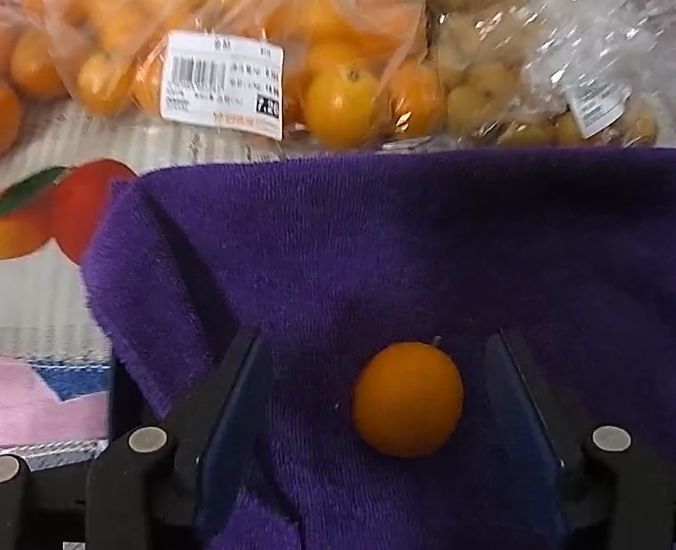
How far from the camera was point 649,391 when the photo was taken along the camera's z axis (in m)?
0.164

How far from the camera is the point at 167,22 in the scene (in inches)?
7.31

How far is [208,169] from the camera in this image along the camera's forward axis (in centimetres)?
15.9

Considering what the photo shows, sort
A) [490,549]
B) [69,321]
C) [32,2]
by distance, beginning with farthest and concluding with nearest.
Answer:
[32,2] > [69,321] > [490,549]

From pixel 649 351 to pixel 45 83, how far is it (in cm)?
28.6

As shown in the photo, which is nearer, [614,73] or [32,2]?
[614,73]

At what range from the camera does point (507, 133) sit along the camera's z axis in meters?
0.193

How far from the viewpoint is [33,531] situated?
2.51 inches

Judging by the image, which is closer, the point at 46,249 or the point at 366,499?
the point at 366,499

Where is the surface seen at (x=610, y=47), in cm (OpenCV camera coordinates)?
(10.8, -8.8, 17.1)

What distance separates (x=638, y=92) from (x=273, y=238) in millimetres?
165

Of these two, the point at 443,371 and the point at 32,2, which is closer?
the point at 443,371

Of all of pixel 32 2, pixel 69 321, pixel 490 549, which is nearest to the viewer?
pixel 490 549

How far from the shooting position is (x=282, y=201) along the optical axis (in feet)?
0.534

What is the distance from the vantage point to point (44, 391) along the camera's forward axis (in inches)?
6.28

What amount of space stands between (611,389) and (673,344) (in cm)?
3.7

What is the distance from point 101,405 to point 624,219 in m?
0.207

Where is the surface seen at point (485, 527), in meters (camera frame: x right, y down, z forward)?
(0.044, 0.081, 0.145)

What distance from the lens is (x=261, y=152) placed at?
0.658ft

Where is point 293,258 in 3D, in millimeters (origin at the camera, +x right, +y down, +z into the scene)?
(-14, -5, 170)

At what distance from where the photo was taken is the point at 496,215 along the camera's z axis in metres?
0.177
